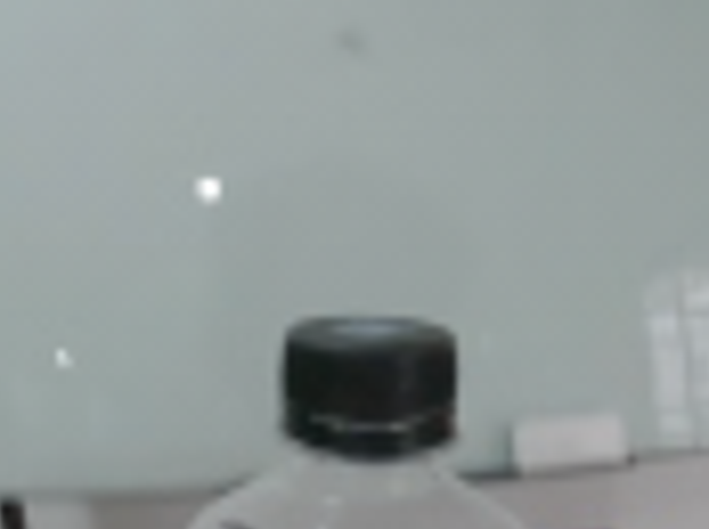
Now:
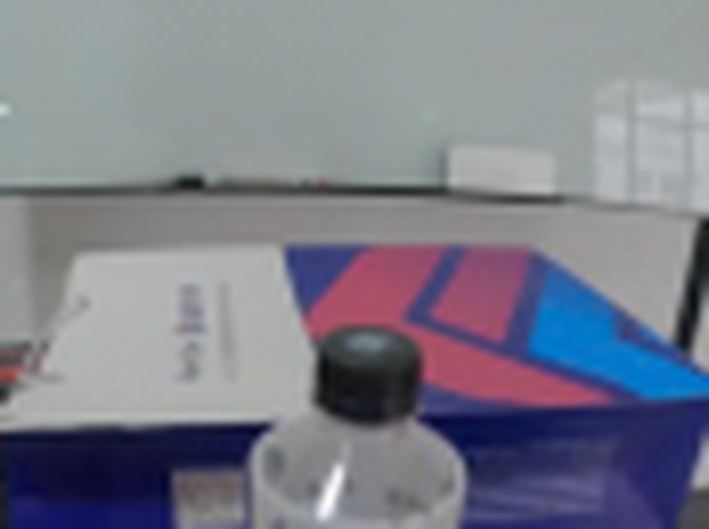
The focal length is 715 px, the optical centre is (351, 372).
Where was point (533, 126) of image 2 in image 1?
[596, 384]
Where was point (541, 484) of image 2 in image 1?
out of view
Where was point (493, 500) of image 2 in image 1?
out of view
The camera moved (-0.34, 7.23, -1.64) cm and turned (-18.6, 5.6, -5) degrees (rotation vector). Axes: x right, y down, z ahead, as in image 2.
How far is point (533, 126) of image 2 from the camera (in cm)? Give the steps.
Match in image 1: (596, 384)
Lens distortion: too large to triangulate
Depth ~ 80.2 cm
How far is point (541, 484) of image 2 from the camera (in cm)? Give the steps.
Match in image 1: out of view, so can't triangulate
Depth ~ 38.6 cm
